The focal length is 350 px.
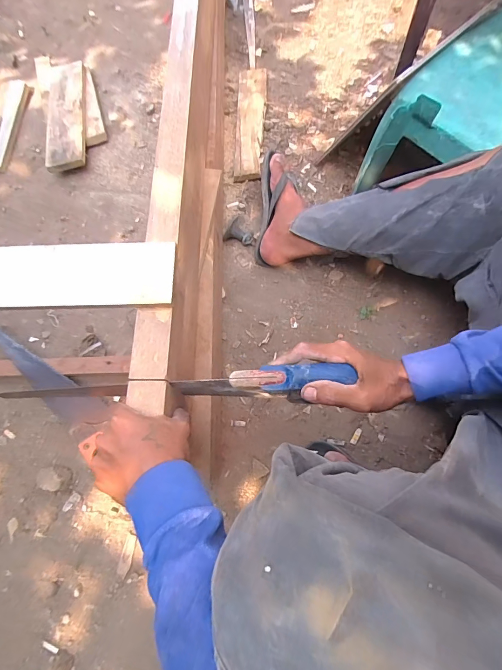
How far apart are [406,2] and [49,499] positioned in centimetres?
151.6

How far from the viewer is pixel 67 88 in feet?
2.927

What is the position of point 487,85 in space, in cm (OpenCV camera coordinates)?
(40.0, -42.2, 59.6)

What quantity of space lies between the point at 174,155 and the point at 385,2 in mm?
965

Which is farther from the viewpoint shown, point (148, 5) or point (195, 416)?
point (148, 5)

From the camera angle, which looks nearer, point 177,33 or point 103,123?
point 177,33

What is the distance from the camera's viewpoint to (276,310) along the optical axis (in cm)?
75.4

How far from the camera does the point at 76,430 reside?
2.150 ft

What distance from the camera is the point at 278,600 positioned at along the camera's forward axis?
0.513ft

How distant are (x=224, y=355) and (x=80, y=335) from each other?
312mm

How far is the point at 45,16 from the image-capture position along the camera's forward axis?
99.8 centimetres

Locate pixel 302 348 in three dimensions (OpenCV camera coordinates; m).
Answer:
(0.059, 0.015, 0.404)

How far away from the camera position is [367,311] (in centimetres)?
72.7

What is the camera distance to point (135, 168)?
87.6 cm

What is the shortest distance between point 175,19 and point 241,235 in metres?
0.389

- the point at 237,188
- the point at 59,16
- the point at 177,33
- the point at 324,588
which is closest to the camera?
the point at 324,588

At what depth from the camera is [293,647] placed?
14.9 centimetres

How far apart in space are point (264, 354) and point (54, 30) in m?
1.092

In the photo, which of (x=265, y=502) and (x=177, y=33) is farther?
(x=177, y=33)

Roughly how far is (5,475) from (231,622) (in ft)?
2.220

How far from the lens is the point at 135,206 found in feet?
2.750

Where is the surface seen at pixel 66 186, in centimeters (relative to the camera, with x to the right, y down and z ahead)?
(-45.1, -36.2, 86.1)

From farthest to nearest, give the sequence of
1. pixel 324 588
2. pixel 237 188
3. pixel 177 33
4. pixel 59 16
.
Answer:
pixel 59 16 > pixel 237 188 > pixel 177 33 > pixel 324 588
